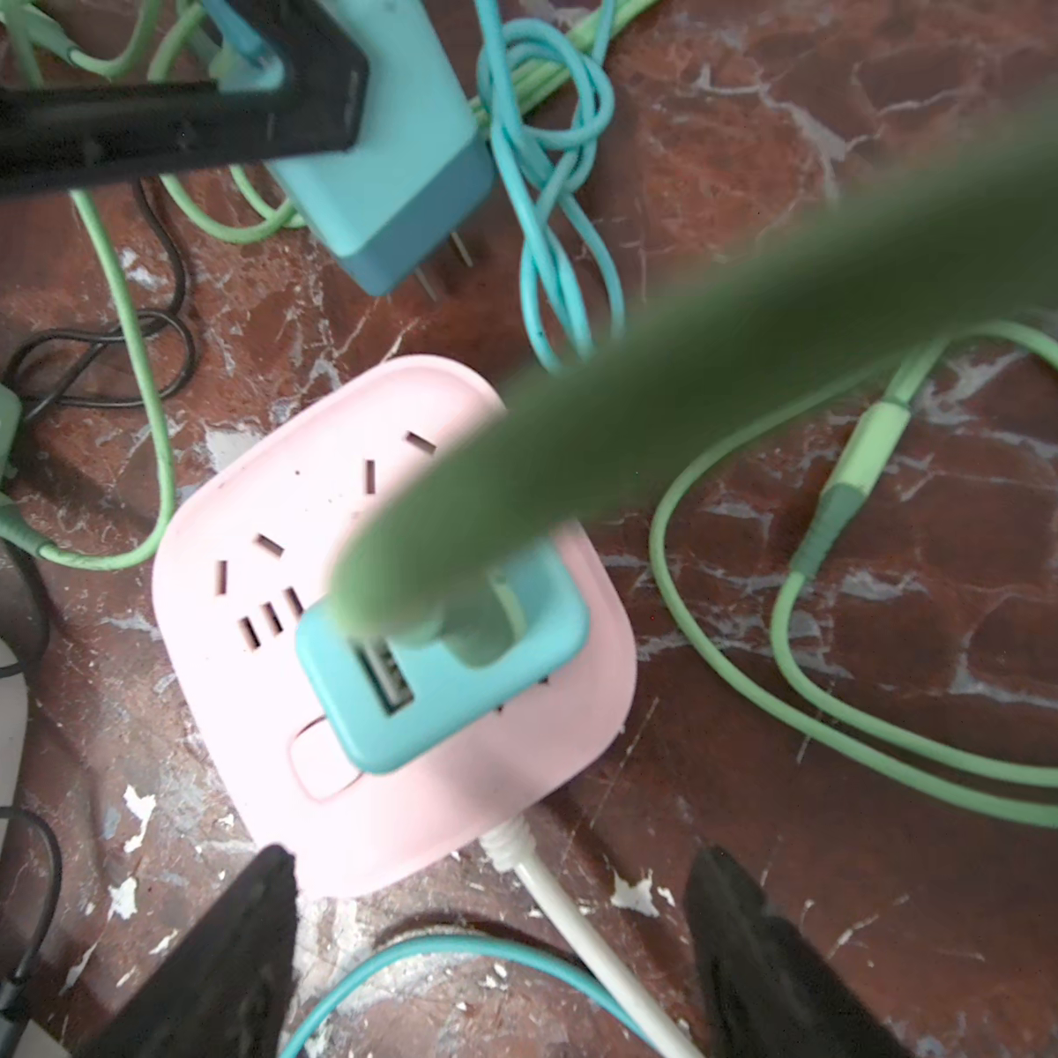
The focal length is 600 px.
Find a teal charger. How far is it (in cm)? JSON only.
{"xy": [385, 196], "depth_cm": 12.8}
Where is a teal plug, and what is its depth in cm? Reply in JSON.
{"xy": [403, 689], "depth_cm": 8.8}
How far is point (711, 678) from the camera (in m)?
0.149
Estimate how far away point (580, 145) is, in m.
0.158
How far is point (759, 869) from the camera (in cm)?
14.4
